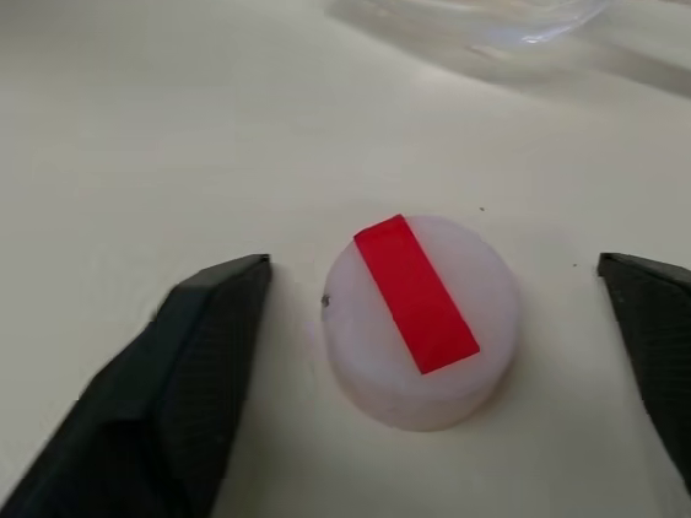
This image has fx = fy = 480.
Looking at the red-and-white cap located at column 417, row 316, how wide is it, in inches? approx. 1.4 inches
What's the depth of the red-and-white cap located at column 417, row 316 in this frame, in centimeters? approx. 8.0 centimeters
